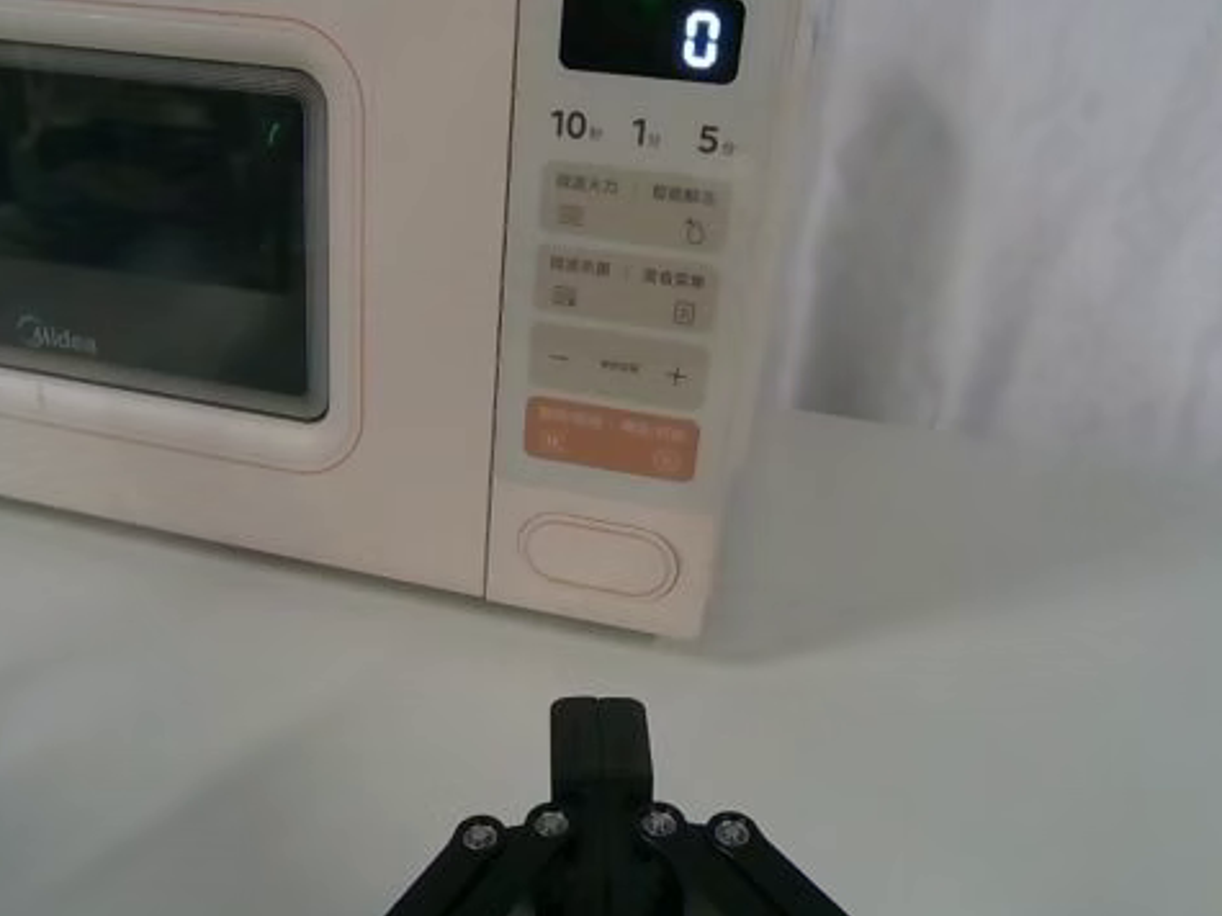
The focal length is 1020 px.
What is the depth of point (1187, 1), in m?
0.565
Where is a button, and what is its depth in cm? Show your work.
Pixel: (590, 554)
Opposite edges: (519, 539), (678, 571)
Apparent size = √((678 - 519)² + (571 - 539)²) = 162 px
Physical size ≈ 5.8 cm
Depth = focal length · physical size / apparent size = 1020 · 5.8 / 162 = 36.5 cm
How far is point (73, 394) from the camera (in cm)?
40.0
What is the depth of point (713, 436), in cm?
33.8
